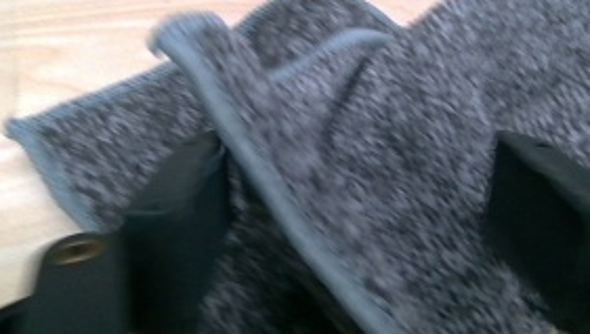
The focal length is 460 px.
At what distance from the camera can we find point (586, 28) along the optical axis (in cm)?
15.6

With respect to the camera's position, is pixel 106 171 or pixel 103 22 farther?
pixel 103 22

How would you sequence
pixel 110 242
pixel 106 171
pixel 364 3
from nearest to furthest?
pixel 110 242 < pixel 106 171 < pixel 364 3

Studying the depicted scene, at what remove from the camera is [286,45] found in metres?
0.150

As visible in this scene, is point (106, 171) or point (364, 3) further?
point (364, 3)

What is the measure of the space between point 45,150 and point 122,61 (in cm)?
4.4

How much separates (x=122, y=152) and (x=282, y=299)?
0.067m

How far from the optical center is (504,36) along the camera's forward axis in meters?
0.149

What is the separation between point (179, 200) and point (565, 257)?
62 millimetres

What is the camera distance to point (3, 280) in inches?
5.25

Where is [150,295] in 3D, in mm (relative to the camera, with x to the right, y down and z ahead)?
(-22, 20, 73)

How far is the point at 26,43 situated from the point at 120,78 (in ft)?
0.128

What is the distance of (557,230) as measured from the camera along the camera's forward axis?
7.2 cm

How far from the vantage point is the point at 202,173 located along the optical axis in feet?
0.270

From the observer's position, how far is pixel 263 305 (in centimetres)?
11.6

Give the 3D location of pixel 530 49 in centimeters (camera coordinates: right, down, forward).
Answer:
(8.1, -4.0, 14.9)

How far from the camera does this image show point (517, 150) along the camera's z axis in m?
0.083

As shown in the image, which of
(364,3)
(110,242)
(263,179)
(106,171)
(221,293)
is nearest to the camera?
(110,242)

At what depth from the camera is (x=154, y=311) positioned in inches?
2.91

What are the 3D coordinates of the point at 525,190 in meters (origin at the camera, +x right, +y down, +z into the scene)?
(0.042, 0.004, 0.080)

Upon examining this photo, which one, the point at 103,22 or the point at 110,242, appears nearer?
the point at 110,242

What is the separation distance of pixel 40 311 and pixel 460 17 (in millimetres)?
139

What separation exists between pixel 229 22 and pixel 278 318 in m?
0.112
